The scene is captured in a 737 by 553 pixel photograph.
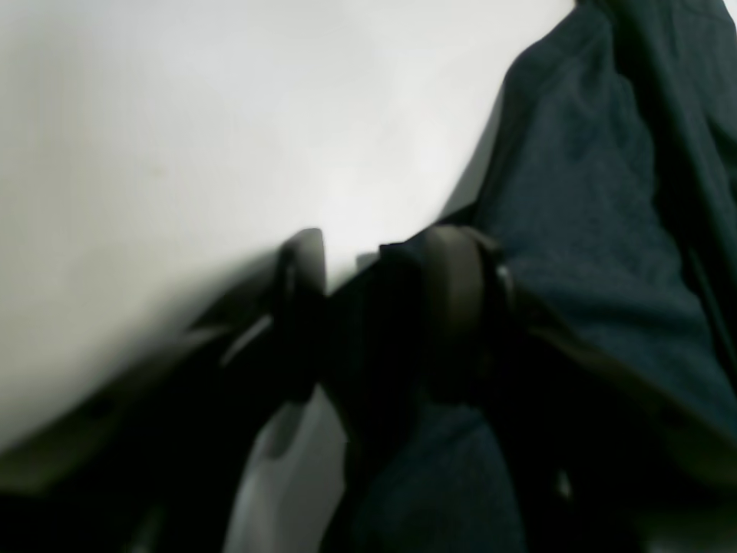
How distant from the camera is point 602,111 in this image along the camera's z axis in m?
0.182

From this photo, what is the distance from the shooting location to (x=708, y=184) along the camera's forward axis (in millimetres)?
197

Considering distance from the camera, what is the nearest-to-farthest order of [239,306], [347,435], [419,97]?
[239,306]
[347,435]
[419,97]

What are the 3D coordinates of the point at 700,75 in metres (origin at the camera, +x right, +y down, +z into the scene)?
(0.204, -0.124, 0.249)

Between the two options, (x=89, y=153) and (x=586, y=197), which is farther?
(x=586, y=197)

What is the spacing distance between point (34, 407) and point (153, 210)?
0.050 metres

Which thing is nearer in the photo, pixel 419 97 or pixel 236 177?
pixel 236 177

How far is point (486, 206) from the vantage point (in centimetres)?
14.6

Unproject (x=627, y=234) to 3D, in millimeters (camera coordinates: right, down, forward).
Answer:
(116, -19, 183)

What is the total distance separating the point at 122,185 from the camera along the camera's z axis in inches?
4.11

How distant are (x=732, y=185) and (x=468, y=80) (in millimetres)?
193

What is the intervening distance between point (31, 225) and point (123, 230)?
0.018 metres

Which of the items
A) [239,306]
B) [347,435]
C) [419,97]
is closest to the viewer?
[239,306]

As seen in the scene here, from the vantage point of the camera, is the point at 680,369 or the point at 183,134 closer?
the point at 183,134

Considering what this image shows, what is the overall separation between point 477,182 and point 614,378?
0.346 feet

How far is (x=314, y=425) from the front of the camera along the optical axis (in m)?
0.108

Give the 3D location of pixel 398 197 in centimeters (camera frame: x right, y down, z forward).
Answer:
(1.0, -2.6, 14.0)

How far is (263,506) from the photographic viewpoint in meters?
0.104

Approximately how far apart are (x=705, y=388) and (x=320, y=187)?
201mm

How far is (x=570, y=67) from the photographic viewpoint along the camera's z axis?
179mm

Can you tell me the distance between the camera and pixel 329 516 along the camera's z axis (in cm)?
11.0

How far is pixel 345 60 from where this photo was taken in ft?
0.463

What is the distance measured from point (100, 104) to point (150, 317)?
0.180 ft
